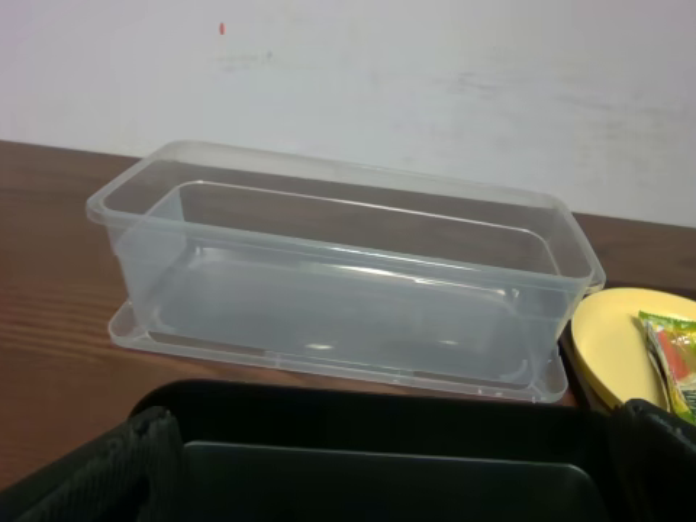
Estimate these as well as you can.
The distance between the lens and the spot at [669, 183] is 22.0 inches.
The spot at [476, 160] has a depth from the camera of 22.6 inches.
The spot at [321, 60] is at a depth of 21.0 inches.
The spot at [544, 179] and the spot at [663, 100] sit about 6.2 inches from each other.
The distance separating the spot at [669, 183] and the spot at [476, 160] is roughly 9.9 inches.
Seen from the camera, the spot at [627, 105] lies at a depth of 20.4 inches.
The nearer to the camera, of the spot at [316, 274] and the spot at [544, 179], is the spot at [316, 274].
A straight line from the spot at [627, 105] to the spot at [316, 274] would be 18.0 inches long.
